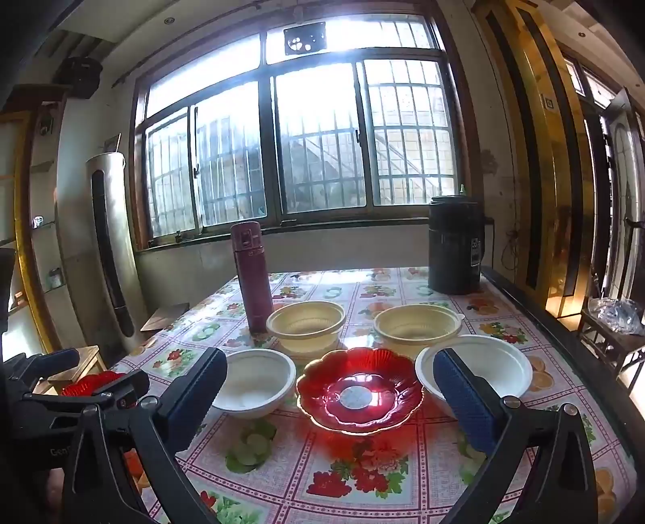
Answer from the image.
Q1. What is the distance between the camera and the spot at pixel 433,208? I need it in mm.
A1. 553

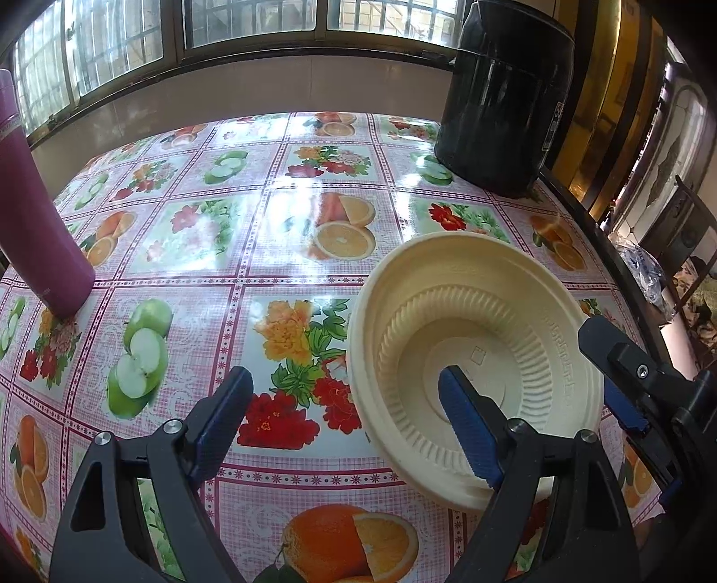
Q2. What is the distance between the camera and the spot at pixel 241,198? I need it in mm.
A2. 239

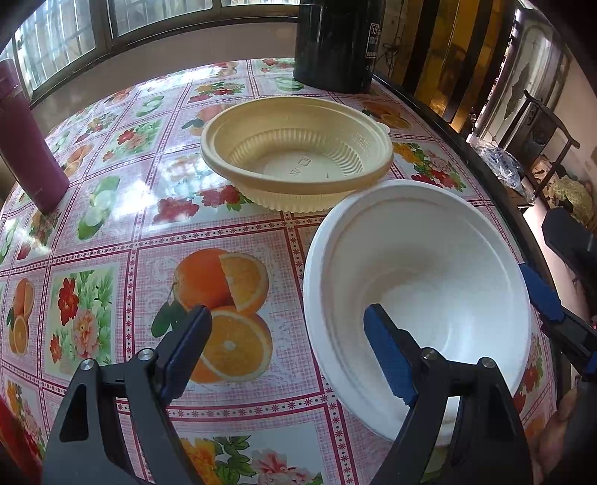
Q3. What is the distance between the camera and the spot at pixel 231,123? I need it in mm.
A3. 175

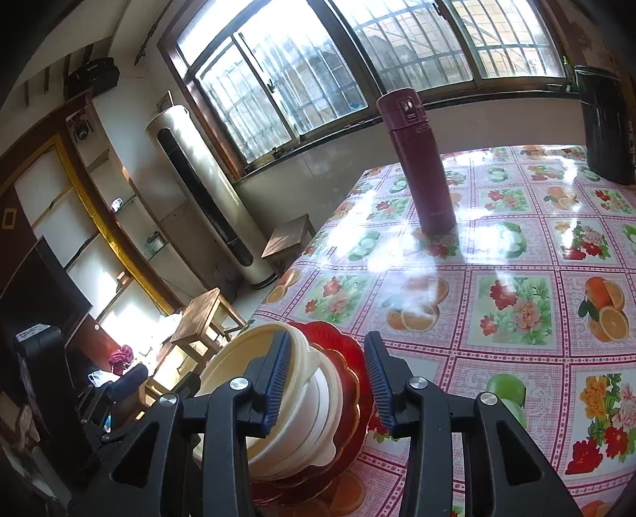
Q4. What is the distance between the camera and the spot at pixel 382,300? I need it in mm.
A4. 306

